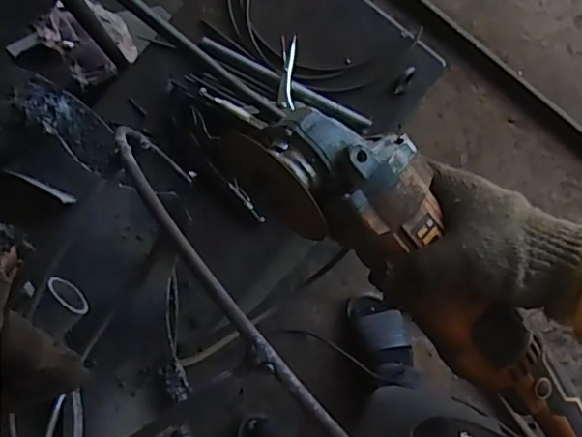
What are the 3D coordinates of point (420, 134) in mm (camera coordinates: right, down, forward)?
(284, -184, 1251)

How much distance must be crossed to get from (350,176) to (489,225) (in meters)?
0.09

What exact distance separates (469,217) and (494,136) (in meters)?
0.94

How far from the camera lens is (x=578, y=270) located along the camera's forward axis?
332 mm

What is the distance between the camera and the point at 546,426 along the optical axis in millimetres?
430

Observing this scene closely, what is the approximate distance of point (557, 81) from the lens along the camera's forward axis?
47.71 inches

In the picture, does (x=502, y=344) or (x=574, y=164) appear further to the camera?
(x=574, y=164)

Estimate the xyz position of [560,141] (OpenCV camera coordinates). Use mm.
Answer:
(560, -160, 1180)

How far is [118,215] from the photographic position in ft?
1.34

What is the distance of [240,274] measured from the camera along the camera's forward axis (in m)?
0.74

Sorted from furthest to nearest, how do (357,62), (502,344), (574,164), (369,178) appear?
(574,164)
(357,62)
(502,344)
(369,178)

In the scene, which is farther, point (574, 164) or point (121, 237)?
point (574, 164)

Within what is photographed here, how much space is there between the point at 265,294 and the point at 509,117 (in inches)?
25.11

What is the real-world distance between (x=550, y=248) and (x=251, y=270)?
477 mm

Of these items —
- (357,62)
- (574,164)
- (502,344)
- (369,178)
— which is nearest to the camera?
(369,178)

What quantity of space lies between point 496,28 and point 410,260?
104.5cm

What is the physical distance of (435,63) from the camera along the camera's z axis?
2.306 feet

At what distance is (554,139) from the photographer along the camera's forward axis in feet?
3.88

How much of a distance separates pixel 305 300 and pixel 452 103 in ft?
1.73

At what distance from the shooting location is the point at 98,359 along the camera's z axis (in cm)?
38.7

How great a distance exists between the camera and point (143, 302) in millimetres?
390

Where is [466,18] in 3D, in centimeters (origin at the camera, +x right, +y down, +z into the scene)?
(38.1, -43.4, 123.3)
